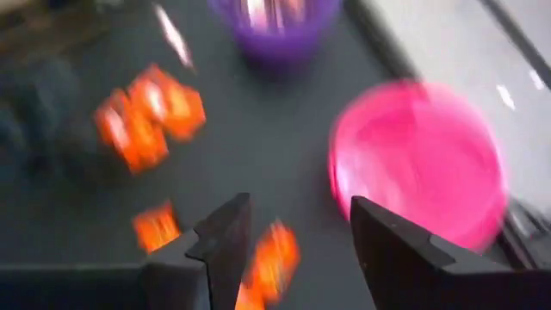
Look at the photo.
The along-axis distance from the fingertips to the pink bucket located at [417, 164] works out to 17 cm.
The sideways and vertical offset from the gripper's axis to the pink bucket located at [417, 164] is 14 cm right and 5 cm down.
